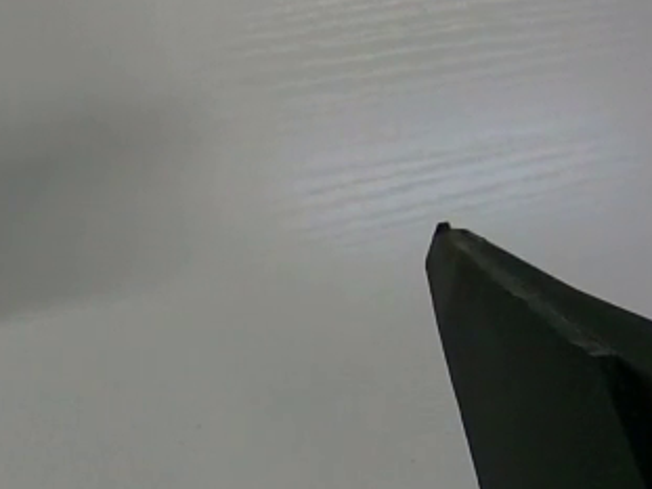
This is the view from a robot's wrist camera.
Prompt: If I'm looking through this camera, how far away is the surface at (273, 309) in mm? Format: JSON
Response: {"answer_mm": 269}

Prompt: If I'm looking through this camera, how far away is the surface at (460, 487) in mm? Format: JSON
Response: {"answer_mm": 329}

Prompt: If I'm looking through this camera, how far away is the surface at (596, 439) in mm? Format: JSON
Response: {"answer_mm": 93}

Prompt: If I'm looking through this camera, how far away is the surface at (328, 433) in mm? Format: JSON
Response: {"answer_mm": 298}

Prompt: If I'm looking through this camera, how far away is the surface at (9, 307) in mm? Format: JSON
Response: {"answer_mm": 239}

Prompt: If I'm looking through this camera, how far away is the surface at (418, 154) in mm? Format: JSON
Response: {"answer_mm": 262}

Prompt: What's the camera's distance to the surface at (114, 55) in mm? Format: JSON
Response: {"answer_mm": 218}

